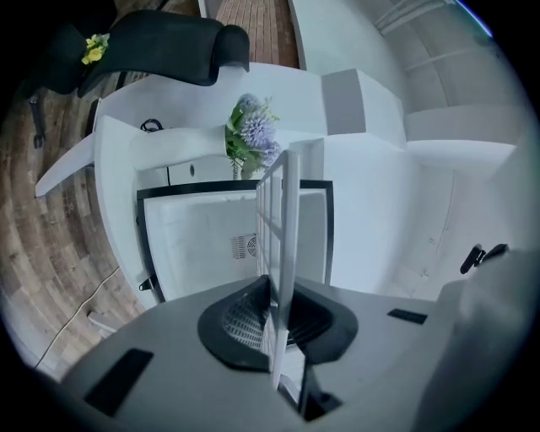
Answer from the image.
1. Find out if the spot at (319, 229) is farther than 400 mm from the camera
no
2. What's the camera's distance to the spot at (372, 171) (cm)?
~70.1 cm
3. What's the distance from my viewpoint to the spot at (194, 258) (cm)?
~40.6 cm
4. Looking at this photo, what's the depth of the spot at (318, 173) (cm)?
~68.3 cm
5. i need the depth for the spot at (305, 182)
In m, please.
~0.274 m
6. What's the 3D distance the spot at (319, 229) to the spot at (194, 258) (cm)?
~42.8 cm
